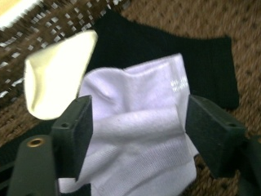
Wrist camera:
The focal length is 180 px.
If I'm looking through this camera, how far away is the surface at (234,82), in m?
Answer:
It's roughly 0.164 meters from the lens.
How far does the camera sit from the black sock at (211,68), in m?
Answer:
Approximately 0.170 meters.
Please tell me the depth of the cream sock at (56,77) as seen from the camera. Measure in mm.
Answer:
Approximately 168 millimeters.
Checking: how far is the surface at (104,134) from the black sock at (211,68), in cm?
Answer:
Best guess: 12.1 centimeters.
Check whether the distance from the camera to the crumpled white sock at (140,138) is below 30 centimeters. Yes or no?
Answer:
yes
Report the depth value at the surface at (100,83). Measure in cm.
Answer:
Its depth is about 13.1 centimeters.
